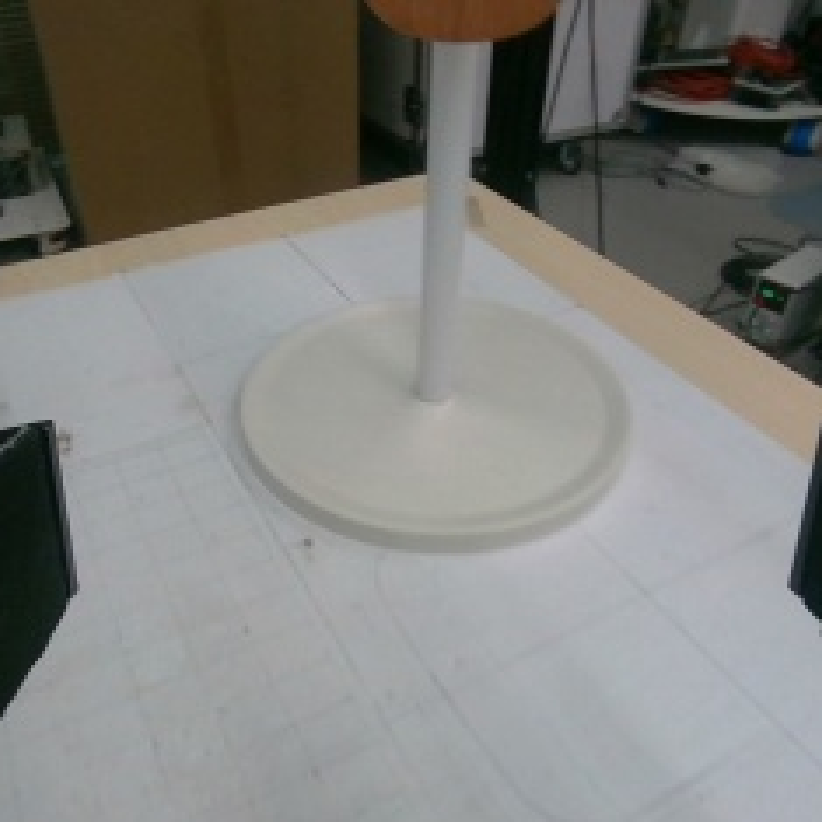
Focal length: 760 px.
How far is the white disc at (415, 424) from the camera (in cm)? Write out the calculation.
Physical span ≈ 19.8 cm
Endpoints: (243, 424), (627, 424)
Span in pixels = 627 - 243 = 384 px
Distance from the camera = focal length × physical span / span in pixels = 760 × 19.8 / 384 = 39.2 cm
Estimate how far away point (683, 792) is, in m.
0.254
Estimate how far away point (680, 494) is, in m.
0.365
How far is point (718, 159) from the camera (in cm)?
242.9
